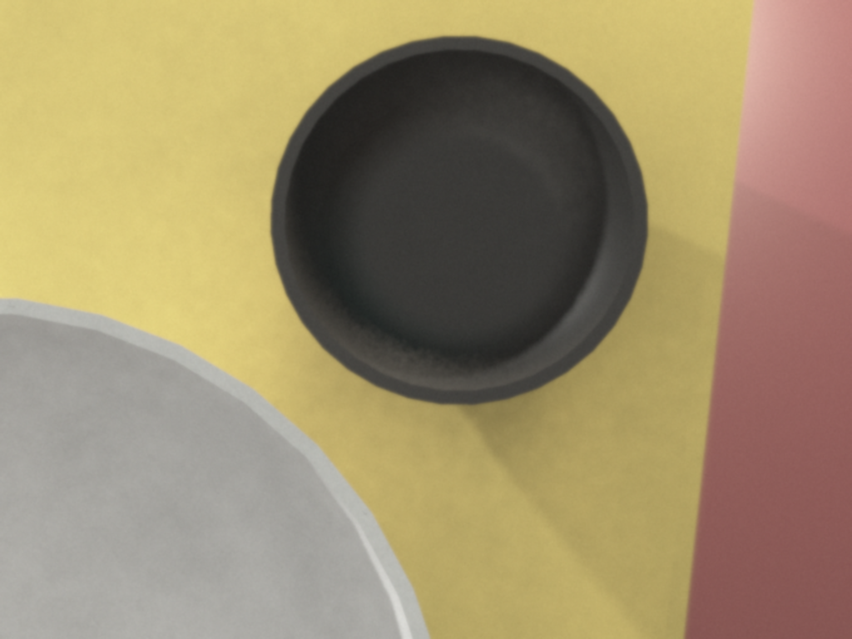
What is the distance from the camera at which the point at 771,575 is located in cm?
92.9

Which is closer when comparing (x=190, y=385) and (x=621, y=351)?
(x=190, y=385)

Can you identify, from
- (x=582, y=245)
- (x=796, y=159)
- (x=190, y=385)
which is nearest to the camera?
(x=190, y=385)

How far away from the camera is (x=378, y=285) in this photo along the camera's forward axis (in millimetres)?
493

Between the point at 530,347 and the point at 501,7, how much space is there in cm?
7.8

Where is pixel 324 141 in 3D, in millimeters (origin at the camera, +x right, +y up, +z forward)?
(-21, 37, 486)

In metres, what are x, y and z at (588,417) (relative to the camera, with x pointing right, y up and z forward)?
(0.034, -0.021, 0.492)

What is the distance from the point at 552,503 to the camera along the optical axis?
0.489 meters

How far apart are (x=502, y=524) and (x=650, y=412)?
0.039 metres

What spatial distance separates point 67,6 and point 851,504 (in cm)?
51.3

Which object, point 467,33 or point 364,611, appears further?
point 467,33

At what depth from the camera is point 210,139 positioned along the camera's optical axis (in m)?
0.503

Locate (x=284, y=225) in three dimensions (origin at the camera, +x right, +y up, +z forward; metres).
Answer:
(-0.029, 0.019, 0.477)

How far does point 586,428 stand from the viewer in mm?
492

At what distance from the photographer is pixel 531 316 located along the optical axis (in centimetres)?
49.1

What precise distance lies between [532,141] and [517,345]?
0.146ft

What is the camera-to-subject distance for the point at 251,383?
1.620ft

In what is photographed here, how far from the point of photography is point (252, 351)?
0.495 meters

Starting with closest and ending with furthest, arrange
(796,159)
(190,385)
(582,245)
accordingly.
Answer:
(190,385) < (582,245) < (796,159)

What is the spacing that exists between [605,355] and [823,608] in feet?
1.514

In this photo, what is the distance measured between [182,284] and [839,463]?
0.495 metres

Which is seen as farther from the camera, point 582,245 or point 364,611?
point 582,245

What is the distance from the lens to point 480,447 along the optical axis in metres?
0.491
